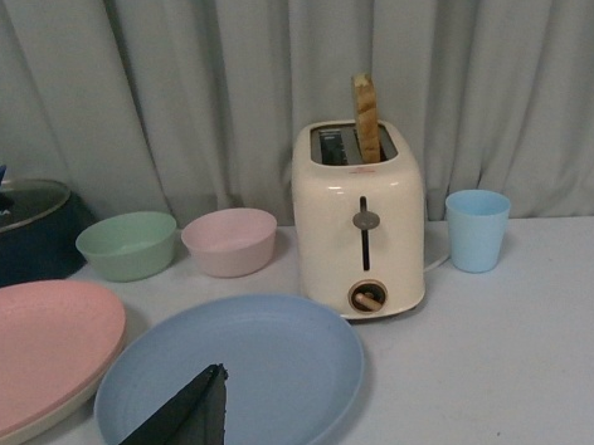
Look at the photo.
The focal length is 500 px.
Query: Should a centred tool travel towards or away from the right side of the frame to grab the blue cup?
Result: towards
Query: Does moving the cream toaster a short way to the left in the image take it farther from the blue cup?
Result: yes
